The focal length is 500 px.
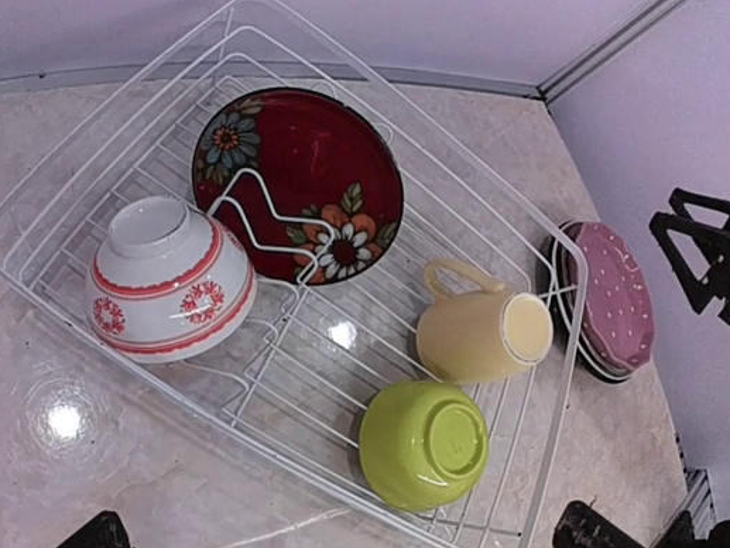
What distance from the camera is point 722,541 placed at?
47.7cm

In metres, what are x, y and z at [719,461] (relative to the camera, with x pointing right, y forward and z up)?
(0.621, 0.672, -0.314)

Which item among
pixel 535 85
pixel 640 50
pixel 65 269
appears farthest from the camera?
pixel 535 85

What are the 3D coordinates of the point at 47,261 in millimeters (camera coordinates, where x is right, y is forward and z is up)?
(-235, 319, 11)

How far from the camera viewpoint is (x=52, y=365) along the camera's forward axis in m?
0.298

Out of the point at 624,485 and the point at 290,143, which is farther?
the point at 624,485

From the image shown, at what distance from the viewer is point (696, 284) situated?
0.343 metres

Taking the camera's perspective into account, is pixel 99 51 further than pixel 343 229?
Yes

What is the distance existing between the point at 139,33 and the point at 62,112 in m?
0.102

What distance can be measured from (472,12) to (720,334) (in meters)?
0.614

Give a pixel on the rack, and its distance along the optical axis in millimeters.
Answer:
[67,151], 354 millimeters

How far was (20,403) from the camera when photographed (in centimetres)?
27.6

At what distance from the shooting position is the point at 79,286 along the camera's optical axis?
326 millimetres

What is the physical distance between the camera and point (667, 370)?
749mm

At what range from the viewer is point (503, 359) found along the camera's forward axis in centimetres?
36.1

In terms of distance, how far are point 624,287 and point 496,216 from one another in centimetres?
20.8

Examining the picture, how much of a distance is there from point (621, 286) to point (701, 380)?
29.1 centimetres

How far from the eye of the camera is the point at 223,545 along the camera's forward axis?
31.3cm
